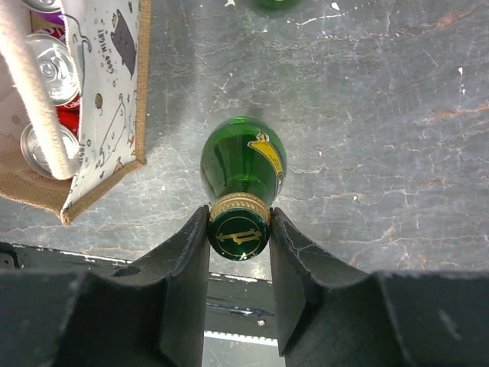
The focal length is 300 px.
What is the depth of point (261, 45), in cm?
32.9
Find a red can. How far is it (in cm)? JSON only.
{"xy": [69, 118], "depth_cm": 25.7}
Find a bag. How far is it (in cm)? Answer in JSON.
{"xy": [108, 30], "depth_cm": 23.7}
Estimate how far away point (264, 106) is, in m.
0.353
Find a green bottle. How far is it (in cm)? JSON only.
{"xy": [243, 160], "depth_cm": 17.8}
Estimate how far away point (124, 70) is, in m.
0.276
